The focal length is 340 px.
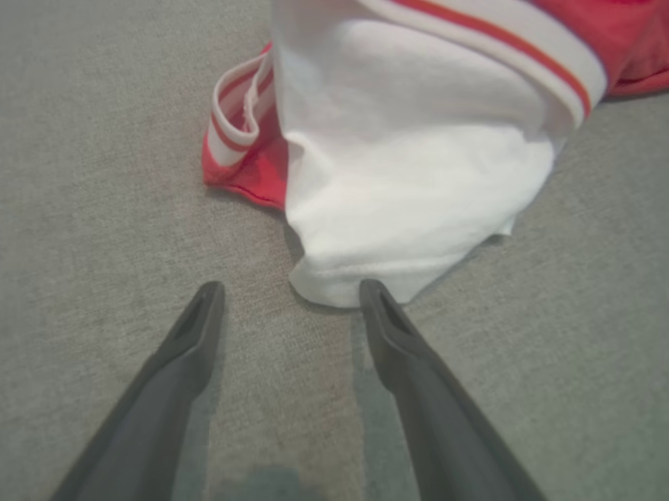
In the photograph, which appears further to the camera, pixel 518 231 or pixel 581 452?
pixel 518 231

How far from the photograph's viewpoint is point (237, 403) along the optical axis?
0.10 meters

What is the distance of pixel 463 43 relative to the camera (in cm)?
11.0

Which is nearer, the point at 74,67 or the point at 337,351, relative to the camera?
the point at 337,351

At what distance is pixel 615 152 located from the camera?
0.602ft

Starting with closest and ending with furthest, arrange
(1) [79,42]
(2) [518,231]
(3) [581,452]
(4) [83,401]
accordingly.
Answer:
(4) [83,401]
(3) [581,452]
(2) [518,231]
(1) [79,42]

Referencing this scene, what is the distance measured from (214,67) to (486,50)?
4.87 inches

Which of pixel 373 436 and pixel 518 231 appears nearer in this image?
pixel 373 436

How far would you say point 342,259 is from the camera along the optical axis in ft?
0.34

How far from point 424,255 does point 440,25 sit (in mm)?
69

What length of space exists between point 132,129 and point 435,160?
0.398 ft

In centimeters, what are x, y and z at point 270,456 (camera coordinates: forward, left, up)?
(9.1, 1.8, -5.7)

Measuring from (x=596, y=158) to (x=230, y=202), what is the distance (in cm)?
17.6

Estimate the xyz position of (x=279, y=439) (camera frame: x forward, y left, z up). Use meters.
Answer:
(0.093, 0.016, -0.054)

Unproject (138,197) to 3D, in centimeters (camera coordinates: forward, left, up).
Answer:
(12.0, 7.2, 2.0)

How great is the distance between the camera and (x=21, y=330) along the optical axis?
0.09 meters

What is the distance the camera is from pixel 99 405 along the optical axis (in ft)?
0.28

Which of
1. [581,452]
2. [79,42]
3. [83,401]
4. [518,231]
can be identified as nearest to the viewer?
[83,401]

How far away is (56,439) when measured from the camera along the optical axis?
81mm

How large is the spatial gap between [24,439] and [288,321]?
0.262 ft

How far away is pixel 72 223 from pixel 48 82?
0.09m

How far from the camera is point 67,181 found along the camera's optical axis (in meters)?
0.12

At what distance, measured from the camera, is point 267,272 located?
0.12 metres
